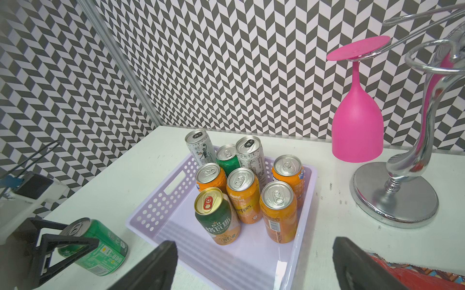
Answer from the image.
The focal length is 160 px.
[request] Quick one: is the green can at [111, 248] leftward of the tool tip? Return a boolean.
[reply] true
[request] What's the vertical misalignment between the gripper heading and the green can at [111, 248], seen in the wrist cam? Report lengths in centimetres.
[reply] The green can at [111, 248] is 22.2 centimetres down.
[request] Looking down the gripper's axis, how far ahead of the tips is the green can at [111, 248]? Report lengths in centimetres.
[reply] 14.6 centimetres ahead.
